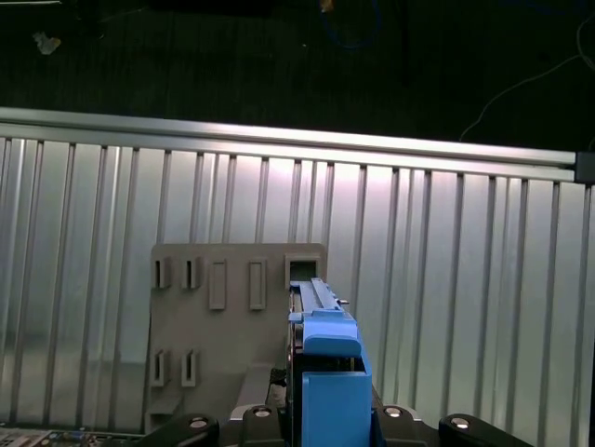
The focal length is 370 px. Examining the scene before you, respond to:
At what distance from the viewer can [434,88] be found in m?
1.280

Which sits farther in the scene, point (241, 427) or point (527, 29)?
point (527, 29)

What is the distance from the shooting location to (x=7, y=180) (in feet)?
1.452

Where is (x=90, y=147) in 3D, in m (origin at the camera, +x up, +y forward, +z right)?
(0.098, 0.444, -0.252)

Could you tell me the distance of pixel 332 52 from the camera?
4.239 feet

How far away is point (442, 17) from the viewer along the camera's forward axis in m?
1.290

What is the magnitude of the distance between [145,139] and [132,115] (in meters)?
0.978

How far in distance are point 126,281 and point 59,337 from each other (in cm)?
10.6

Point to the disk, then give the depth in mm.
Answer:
(330, 372), 109 mm

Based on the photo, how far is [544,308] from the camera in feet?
1.440

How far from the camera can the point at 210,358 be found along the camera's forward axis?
1.412ft

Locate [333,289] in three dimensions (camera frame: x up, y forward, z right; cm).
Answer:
(-7.2, 44.0, 4.2)

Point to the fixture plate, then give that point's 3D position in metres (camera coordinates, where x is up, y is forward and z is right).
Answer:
(222, 326), at (-0.115, 0.431, -0.088)

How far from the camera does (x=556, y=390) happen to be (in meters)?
0.437

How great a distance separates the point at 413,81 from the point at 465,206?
38.99 inches

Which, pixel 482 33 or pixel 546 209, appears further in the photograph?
pixel 482 33

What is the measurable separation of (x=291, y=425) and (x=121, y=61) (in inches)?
58.58

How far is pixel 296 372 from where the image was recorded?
114 mm

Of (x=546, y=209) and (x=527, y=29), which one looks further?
(x=527, y=29)
